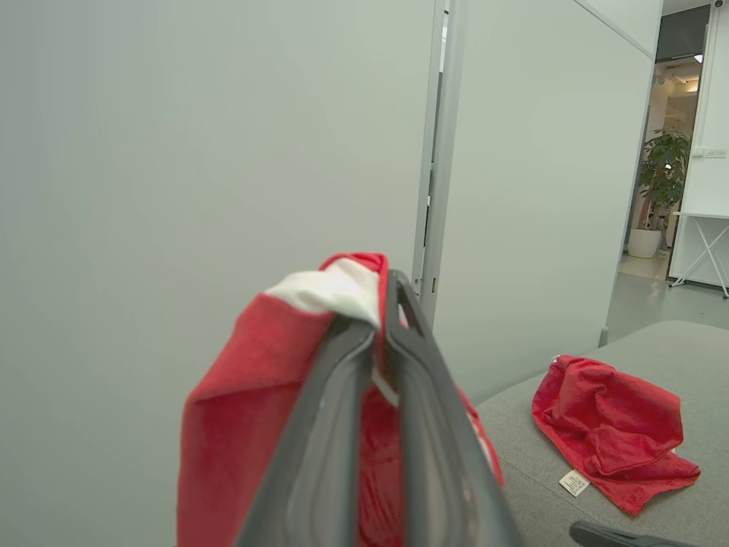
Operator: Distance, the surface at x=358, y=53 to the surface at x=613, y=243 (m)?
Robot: 1.197 m.
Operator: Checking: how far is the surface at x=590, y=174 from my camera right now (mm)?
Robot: 1134 mm.
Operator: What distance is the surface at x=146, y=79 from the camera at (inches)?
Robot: 17.6 in.
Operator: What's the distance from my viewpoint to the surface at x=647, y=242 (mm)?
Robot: 4160 mm.
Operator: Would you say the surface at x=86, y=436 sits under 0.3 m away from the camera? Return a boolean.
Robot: False
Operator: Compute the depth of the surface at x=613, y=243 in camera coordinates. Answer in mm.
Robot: 1327 mm.
